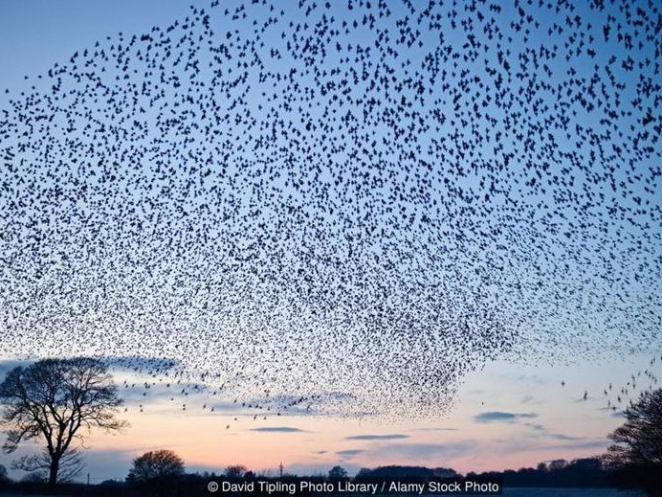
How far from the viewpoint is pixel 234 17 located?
14122 mm

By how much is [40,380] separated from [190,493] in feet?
41.5

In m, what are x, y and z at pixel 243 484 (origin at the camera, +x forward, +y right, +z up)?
(40.62, -5.85, -15.77)

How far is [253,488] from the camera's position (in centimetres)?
4029

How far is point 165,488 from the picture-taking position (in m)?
40.4

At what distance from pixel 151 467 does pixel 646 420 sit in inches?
1915

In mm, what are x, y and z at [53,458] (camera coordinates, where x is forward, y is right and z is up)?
(40648, -18404, -13882)

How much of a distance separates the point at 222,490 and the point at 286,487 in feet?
14.4

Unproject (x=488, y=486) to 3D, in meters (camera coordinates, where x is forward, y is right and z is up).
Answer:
(52.53, 13.86, -20.95)

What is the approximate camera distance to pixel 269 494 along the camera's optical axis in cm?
3952

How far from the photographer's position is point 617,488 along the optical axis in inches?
1852

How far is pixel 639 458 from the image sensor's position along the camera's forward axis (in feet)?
148

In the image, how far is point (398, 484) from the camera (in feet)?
174

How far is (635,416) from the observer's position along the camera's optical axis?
47387 millimetres

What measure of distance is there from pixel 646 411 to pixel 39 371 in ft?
148

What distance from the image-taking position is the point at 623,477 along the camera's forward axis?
44845mm
